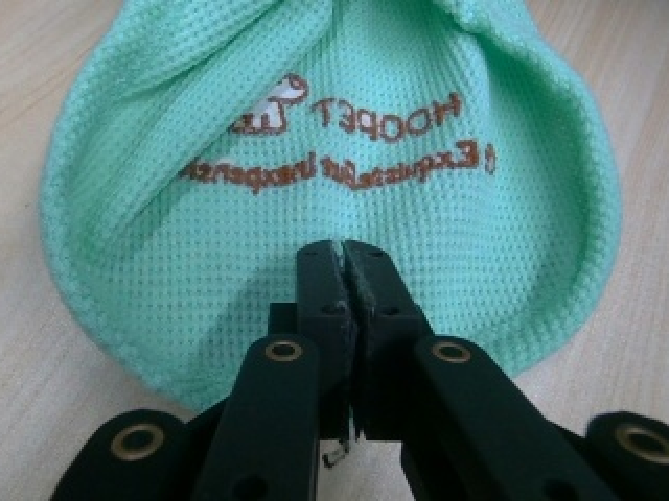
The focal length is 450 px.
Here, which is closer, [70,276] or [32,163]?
[70,276]

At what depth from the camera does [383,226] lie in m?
0.100

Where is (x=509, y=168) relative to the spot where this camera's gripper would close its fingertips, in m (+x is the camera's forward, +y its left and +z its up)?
(0.005, -0.042, 0.027)

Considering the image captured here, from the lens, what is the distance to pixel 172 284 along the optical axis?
90 millimetres

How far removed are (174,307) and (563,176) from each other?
0.099 m

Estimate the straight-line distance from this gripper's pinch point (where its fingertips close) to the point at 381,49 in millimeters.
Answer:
61

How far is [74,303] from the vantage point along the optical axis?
8.9cm

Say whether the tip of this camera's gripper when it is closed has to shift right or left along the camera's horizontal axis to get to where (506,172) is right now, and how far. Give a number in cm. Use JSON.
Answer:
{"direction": "right", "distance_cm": 4.2}

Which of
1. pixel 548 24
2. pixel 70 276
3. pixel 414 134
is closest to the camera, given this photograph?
pixel 70 276

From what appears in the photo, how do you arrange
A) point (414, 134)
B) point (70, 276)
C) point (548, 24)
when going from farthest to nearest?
point (548, 24) > point (414, 134) > point (70, 276)

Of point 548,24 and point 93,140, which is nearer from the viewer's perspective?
point 93,140

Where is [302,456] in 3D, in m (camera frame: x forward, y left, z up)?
(0.051, 0.004, -0.023)

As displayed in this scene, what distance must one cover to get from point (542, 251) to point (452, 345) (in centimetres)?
5.0

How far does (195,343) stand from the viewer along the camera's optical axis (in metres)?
0.088

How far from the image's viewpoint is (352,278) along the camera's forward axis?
0.089 metres

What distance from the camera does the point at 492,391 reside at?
0.062 metres

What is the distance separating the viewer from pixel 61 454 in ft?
0.302

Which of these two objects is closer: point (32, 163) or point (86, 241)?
point (86, 241)

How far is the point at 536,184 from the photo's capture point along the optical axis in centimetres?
11.8

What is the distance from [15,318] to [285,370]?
0.074 meters

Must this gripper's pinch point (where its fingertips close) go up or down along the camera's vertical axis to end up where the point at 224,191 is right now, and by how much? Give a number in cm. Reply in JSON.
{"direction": "up", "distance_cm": 1.9}

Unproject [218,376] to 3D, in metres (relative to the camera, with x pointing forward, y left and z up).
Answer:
(0.086, 0.023, -0.025)

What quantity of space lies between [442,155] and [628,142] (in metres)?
0.081

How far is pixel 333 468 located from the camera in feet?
0.321

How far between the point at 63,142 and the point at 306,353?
0.219 ft

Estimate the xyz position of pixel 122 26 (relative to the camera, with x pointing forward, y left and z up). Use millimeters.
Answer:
(97, 47, 50)
